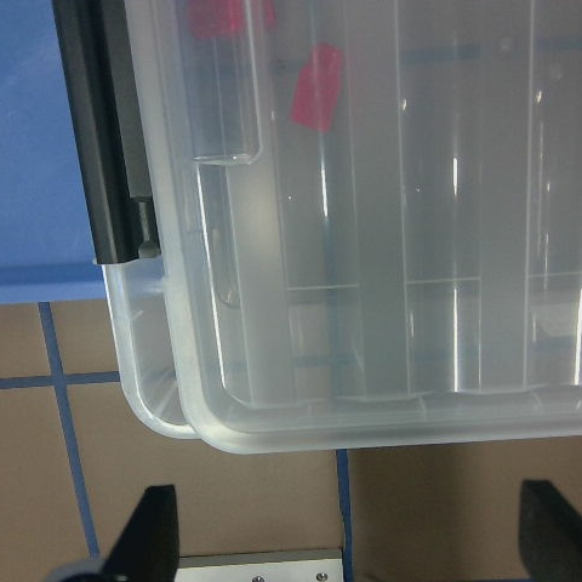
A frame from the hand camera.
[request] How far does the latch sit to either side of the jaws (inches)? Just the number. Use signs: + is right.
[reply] -4.1
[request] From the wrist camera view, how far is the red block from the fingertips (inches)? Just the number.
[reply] 7.6
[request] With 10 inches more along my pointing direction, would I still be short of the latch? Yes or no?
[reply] No
